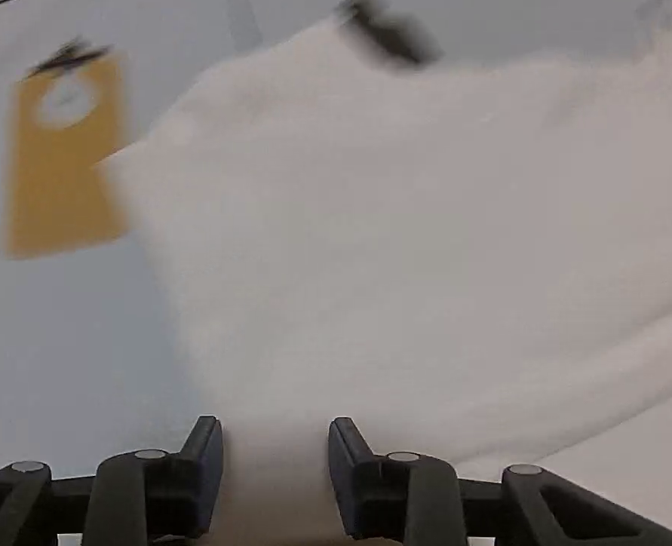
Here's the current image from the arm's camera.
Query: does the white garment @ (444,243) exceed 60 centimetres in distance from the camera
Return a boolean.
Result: false
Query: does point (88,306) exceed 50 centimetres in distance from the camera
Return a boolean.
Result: false
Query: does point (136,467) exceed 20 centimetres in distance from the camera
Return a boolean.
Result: false
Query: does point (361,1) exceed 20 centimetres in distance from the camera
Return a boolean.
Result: true
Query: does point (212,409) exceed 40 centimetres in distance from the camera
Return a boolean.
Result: false
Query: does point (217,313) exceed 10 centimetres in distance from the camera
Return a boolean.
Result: true
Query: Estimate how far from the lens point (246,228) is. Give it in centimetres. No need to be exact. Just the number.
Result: 23
